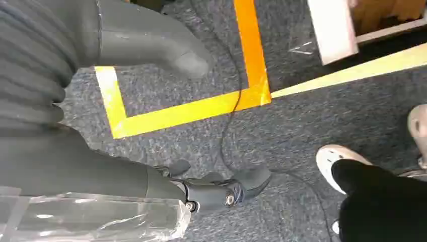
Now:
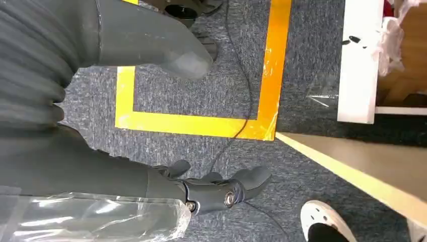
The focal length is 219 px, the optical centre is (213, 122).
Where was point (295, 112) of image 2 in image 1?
[282, 69]
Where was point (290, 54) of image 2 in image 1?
[261, 16]
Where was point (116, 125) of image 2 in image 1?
[114, 137]
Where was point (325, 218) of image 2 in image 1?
[341, 156]
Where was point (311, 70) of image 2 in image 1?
[285, 25]
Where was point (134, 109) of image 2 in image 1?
[127, 115]
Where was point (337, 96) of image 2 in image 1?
[316, 41]
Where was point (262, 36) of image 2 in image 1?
[229, 7]
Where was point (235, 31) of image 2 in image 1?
[203, 10]
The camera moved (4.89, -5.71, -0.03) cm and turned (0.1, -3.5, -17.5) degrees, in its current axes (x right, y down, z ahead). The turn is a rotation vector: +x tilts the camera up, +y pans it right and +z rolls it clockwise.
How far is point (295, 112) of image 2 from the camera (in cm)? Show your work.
Same point in image 1: (282, 69)
Lens distortion: small
Corrected for the turn = (282, 69) rotated by (-0.1, 3.5, 17.5) degrees = (310, 94)
Parallax in y = 94 - 112 = -18 px
Pixels from centre = 94 - 122 = -28 px
Depth = (focal length * move down - pixels from centre * move ahead) / parallax = (219 * (-5.71) - (-28) * (-0.03)) / (-18) = (-1250.49 - 0.84) / (-18) = -1251.33 / (-18) = 69.5 cm
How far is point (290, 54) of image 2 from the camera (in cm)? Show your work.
Same point in image 1: (261, 16)
Lens distortion: small
Corrected for the turn = (261, 16) rotated by (-0.1, 3.5, 17.5) degrees = (305, 36)
Parallax in y = 36 - 54 = -18 px
Pixels from centre = 36 - 122 = -86 px
Depth = (focal length * move down - pixels from centre * move ahead) / parallax = (219 * (-5.71) - (-86) * (-0.03)) / (-18) = (-1250.49 - 2.58) / (-18) = -1253.07 / (-18) = 69.6 cm
